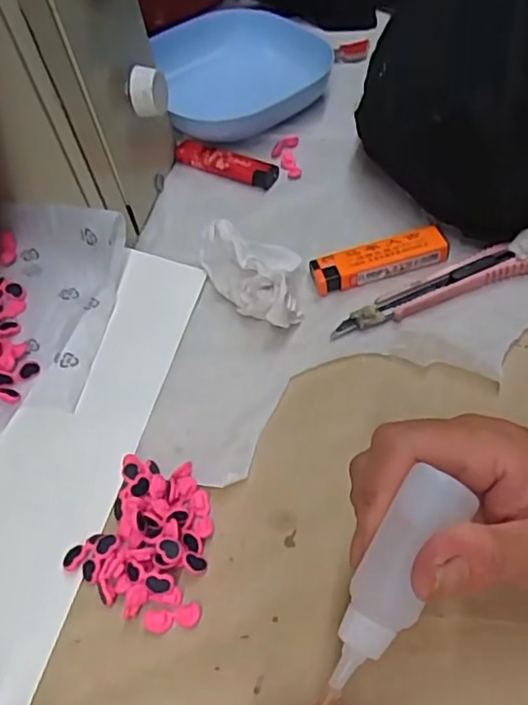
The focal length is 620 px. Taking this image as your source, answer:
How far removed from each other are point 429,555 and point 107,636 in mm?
160

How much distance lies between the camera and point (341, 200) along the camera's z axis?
1.354 ft

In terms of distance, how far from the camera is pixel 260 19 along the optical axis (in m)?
0.53

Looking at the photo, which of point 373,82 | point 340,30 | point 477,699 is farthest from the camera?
point 340,30

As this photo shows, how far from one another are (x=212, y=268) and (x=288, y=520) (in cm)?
16.1

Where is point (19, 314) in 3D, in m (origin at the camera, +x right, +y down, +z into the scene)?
(-0.136, -0.020, 0.361)

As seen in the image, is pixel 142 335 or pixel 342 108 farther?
pixel 342 108

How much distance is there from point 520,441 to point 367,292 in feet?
0.57

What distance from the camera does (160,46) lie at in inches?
20.66

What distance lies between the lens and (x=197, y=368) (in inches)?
13.75

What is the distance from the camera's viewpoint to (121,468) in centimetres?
30.5

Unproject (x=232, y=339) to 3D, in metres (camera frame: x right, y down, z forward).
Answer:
(-0.017, -0.006, 0.359)

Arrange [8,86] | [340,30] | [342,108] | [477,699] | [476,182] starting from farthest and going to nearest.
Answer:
[340,30] → [342,108] → [476,182] → [8,86] → [477,699]

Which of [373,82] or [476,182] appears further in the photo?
[373,82]

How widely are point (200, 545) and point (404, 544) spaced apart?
12.3cm

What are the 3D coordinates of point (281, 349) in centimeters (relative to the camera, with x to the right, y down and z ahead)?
(1.0, -0.1, 34.8)

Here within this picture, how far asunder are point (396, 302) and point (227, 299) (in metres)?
0.10

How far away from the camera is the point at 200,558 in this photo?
27.7cm

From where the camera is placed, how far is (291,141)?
1.495 feet

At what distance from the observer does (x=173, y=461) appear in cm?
31.4

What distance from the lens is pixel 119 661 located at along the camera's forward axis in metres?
0.26

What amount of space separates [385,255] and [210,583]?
0.679 feet
